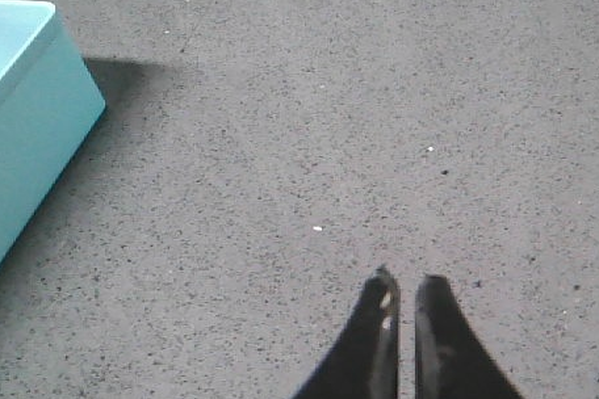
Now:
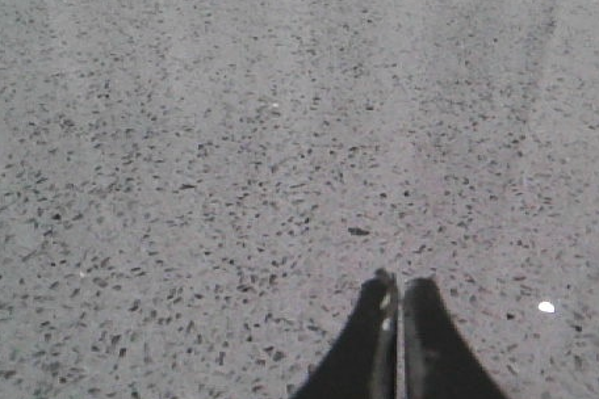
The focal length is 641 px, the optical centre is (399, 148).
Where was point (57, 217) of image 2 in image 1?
out of view
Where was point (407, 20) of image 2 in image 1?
out of view
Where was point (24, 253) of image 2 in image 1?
out of view
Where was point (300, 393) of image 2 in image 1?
on the gripper
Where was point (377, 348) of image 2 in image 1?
on the gripper
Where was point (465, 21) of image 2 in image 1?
out of view
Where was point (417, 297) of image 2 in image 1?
on the gripper
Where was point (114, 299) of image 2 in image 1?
out of view
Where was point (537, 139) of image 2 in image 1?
out of view
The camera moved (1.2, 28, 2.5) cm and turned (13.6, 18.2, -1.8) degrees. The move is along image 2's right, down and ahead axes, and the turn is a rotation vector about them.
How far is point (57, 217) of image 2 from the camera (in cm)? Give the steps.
Match in image 1: out of view, so can't triangulate
Estimated depth ≈ 18.3 cm
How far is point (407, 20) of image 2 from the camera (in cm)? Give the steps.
Match in image 1: out of view, so can't triangulate
Estimated depth ≈ 30.7 cm
